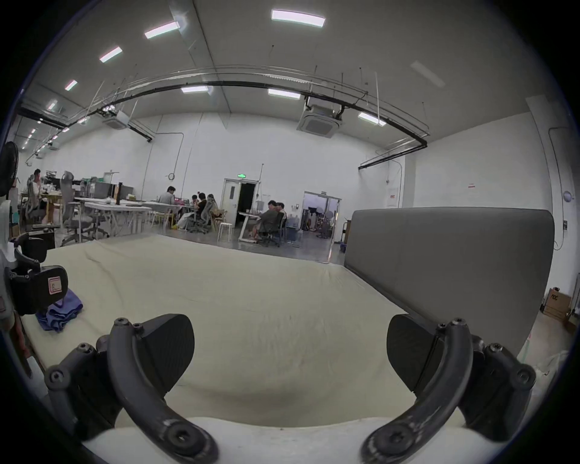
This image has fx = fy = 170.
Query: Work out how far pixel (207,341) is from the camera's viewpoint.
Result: 35.2 centimetres
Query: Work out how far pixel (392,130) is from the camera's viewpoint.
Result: 562.0 centimetres
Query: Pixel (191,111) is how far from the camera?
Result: 607.9 centimetres
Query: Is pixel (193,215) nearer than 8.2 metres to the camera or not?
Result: yes
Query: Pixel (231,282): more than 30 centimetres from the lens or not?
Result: yes
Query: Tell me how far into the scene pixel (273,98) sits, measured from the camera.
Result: 536.5 centimetres
